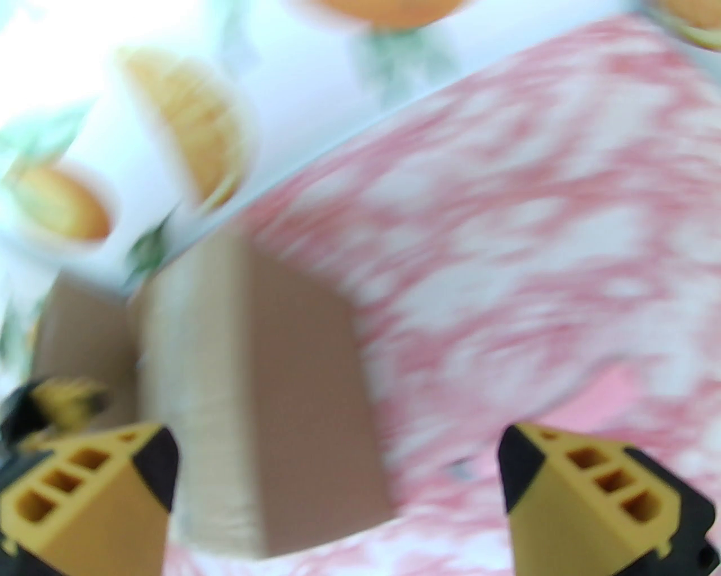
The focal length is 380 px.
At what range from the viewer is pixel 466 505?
0.241 meters

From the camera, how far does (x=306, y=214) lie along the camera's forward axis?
489mm

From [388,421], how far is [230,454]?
6.65 inches

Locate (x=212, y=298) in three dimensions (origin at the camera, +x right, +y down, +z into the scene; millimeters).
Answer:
(-86, 19, 247)

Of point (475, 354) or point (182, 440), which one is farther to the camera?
point (475, 354)

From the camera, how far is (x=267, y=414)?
214 millimetres

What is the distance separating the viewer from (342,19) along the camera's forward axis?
365mm

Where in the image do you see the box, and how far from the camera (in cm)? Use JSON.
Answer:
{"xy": [253, 394], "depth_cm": 21.3}

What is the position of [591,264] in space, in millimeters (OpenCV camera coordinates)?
(208, -5, 253)

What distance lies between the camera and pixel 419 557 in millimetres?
239

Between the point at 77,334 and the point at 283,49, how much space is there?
470 mm

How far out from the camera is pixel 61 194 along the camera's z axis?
0.531 meters

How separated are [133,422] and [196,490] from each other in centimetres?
31.8

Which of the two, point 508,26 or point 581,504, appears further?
point 508,26

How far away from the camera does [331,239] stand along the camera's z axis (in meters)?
0.443

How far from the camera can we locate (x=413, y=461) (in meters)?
0.285

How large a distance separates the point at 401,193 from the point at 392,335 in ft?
0.519
